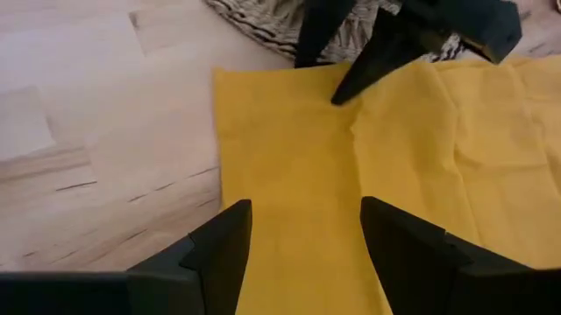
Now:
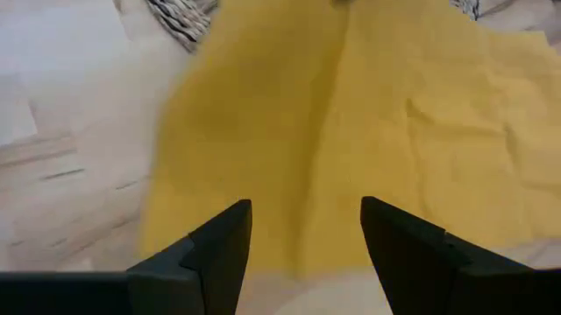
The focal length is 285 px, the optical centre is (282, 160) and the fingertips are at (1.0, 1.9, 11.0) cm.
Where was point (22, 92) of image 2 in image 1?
[37, 105]
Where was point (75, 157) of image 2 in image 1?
[88, 170]
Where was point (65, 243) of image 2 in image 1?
[74, 256]
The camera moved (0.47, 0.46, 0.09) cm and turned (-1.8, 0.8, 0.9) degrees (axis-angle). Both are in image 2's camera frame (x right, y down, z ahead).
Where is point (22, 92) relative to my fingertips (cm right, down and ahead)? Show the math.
Match in image 1: (37, 105)
Lens distortion: small
Without the rotation = (37, 105) rotated by (1.8, -0.8, -0.9) degrees = (27, 99)
Parallax in y = 99 - 92 = 7 px, too small to triangulate
Estimated depth: about 18.9 cm
Right of the camera: about -17.5 cm
Down from the camera: about -4.6 cm
From the fingertips = (right, down, depth) - fingertips = (-17.5, -4.6, 18.9) - (1.0, 1.9, 11.0) = (-18.5, -6.5, 7.9) cm
If I closed now, would that point be between the fingertips? no
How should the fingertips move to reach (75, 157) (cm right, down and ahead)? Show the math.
Match in image 1: (88, 170)
Lens distortion: small
Without the rotation = (88, 170) rotated by (1.8, -0.8, -0.9) degrees = (82, 164)
Parallax in x = 82 - 75 = 7 px, too small to triangulate
Estimated depth: about 18.8 cm
Right of the camera: about -13.9 cm
Down from the camera: about -0.2 cm
From the fingertips = (right, down, depth) - fingertips = (-13.9, -0.2, 18.8) - (1.0, 1.9, 11.0) = (-14.9, -2.1, 7.8) cm
If I closed now, would that point be between the fingertips? no
